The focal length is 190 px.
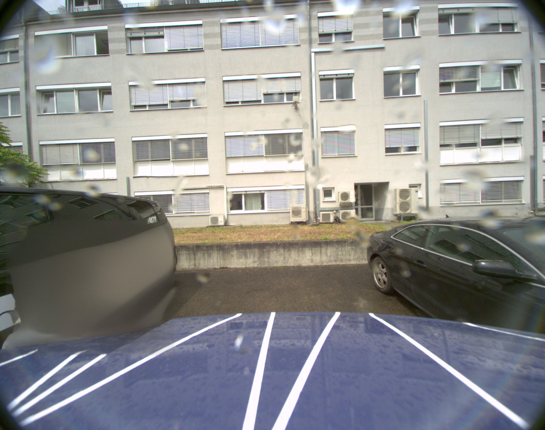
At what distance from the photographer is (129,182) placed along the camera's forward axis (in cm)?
1064

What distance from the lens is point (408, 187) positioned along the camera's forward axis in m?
10.2

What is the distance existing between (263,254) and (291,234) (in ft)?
9.27

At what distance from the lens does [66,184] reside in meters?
10.7

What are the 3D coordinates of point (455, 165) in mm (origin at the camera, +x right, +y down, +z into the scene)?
(9778, -2795, 10267)

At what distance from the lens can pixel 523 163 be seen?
10105mm

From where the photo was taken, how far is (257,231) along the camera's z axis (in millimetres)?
8965

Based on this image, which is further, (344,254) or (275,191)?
(275,191)

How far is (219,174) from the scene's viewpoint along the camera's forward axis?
1045cm

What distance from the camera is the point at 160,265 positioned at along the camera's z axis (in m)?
3.80

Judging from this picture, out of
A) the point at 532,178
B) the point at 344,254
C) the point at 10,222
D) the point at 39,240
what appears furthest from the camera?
the point at 532,178

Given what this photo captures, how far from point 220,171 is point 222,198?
4.85ft

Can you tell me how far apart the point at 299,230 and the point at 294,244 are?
356 centimetres

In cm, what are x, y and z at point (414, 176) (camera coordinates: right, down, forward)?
(747, -217, 1017)

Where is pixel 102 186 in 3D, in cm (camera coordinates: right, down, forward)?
(-955, -171, 1069)

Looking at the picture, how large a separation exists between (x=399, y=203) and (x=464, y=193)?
3943mm

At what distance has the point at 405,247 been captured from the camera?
2.98m

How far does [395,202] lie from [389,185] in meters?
0.99

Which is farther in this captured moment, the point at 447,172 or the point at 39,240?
the point at 447,172

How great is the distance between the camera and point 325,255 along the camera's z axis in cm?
499

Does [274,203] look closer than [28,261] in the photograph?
No

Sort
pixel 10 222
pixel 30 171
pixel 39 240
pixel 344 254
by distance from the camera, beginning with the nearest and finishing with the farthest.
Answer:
pixel 10 222, pixel 39 240, pixel 344 254, pixel 30 171

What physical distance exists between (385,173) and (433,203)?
9.71 feet
